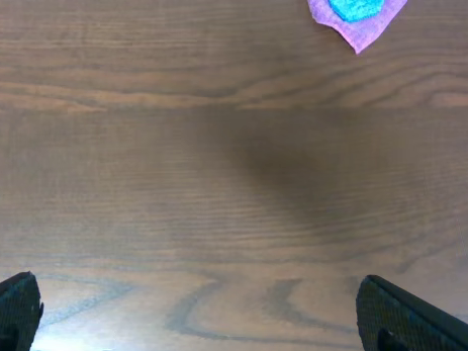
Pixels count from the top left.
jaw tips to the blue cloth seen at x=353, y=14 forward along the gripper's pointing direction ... 35.8 centimeters.
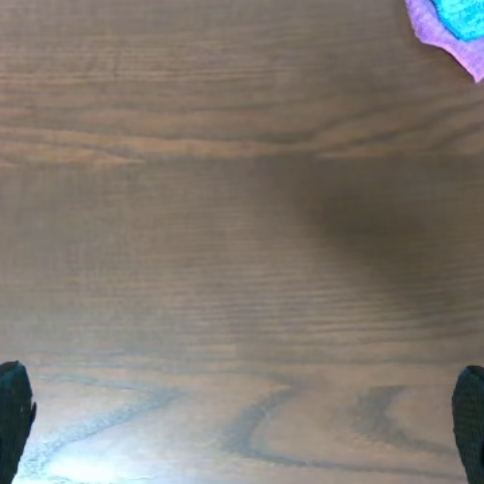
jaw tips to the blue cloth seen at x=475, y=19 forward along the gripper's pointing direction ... 35.9 centimeters.
